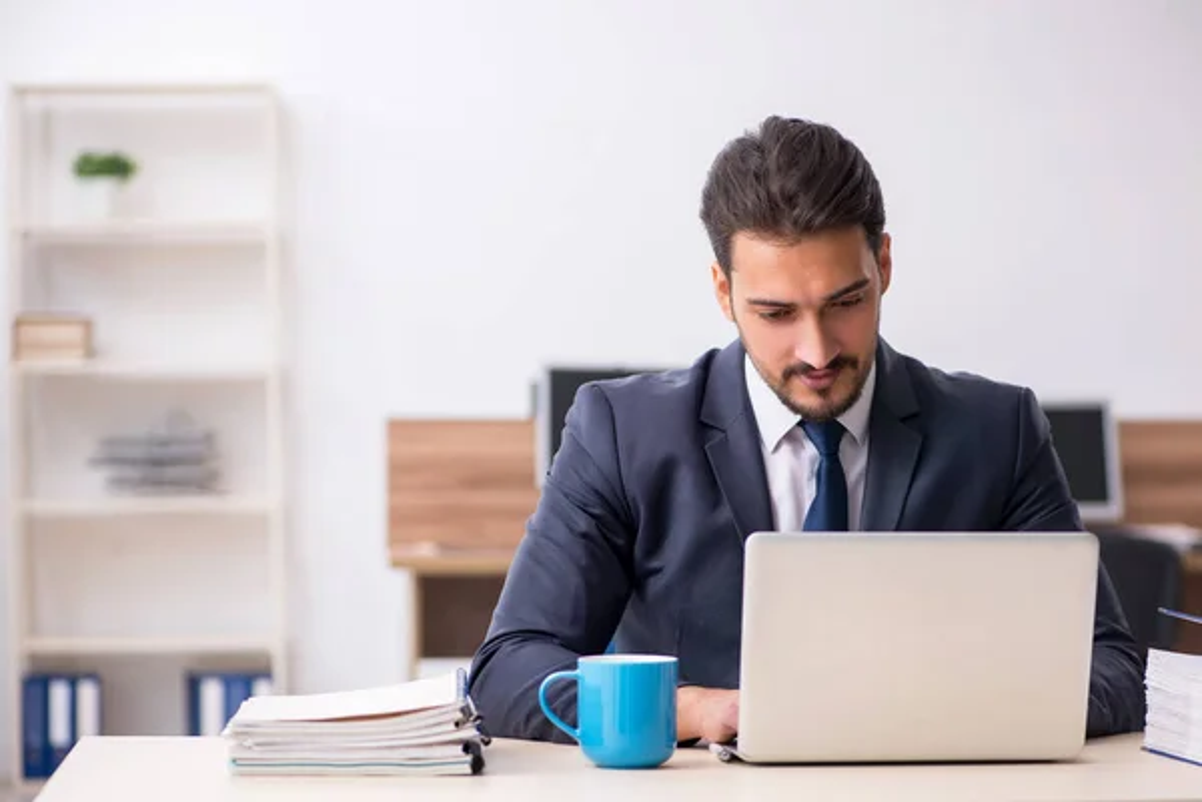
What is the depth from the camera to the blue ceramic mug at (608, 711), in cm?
141.0
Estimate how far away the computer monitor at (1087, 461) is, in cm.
435.5
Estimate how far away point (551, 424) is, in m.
4.035
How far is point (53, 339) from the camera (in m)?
4.617
